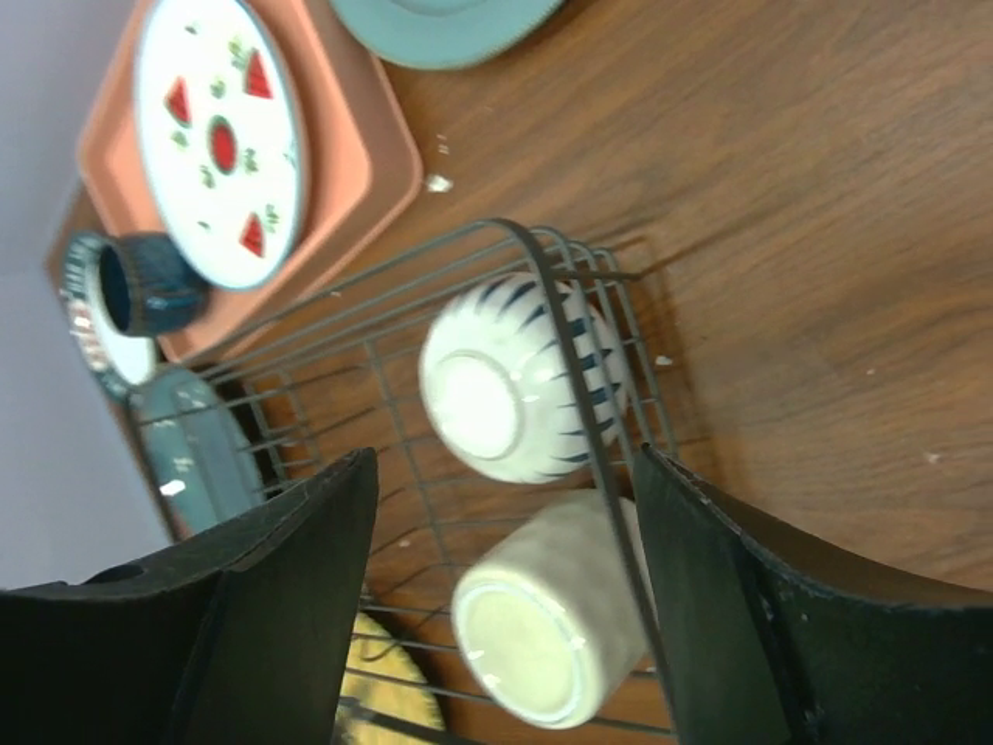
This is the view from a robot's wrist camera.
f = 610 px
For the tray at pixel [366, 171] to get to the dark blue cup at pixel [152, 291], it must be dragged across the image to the left.
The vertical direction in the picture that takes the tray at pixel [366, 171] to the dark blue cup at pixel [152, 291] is down.
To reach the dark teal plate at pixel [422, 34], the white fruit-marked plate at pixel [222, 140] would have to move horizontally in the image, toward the right.
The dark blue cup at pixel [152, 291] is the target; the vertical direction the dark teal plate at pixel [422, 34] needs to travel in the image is down.
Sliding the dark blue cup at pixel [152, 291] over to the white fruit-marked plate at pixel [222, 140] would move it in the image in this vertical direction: up.
